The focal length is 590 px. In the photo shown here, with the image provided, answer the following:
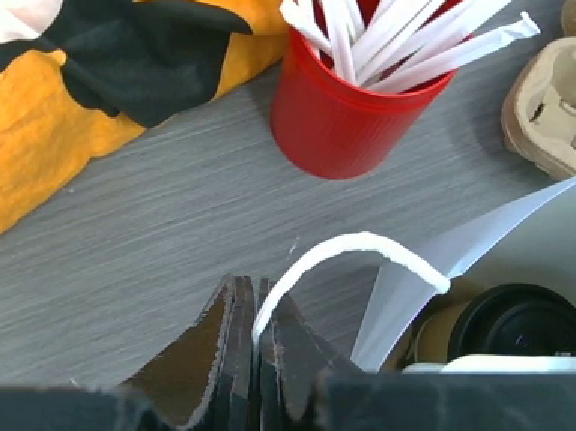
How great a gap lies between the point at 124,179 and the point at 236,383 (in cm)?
39.2

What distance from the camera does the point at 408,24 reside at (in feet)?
1.227

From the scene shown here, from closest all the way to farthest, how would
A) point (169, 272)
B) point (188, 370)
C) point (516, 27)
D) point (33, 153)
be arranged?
point (188, 370)
point (516, 27)
point (33, 153)
point (169, 272)

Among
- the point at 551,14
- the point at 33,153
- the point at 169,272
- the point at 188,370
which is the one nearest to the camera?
the point at 188,370

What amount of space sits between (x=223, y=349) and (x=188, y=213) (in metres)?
0.368

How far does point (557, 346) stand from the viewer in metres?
0.332

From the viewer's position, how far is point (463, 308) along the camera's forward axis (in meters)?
0.355

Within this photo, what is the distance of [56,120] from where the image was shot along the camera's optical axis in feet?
1.226

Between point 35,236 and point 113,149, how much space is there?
0.088 m

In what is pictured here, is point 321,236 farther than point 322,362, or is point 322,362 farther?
point 321,236

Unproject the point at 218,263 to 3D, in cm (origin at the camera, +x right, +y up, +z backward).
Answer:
(-5.3, -3.7, -45.0)

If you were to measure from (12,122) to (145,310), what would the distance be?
0.166m

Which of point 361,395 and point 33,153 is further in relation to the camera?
point 33,153

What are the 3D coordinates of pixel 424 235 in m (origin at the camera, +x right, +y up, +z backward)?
(0.109, -0.016, -0.476)

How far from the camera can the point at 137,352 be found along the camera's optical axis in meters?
0.428

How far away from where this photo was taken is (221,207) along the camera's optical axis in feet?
1.513

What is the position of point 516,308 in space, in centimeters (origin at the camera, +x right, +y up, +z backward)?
(12.7, -5.2, -33.2)

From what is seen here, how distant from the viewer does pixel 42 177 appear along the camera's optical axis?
0.407m

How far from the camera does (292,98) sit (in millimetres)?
398

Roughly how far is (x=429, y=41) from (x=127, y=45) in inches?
7.40

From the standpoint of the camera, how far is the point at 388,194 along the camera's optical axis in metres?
0.481

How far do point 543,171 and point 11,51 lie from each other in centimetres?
41.5
